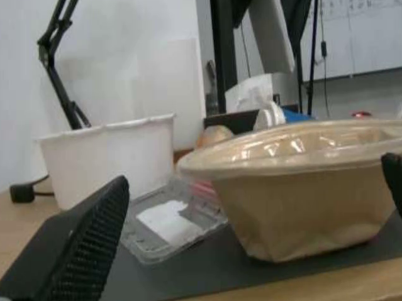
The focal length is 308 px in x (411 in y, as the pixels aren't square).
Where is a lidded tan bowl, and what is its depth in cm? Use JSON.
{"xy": [304, 188], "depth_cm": 19.6}
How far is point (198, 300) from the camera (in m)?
0.204
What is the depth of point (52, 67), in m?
0.706
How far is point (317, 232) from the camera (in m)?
0.217
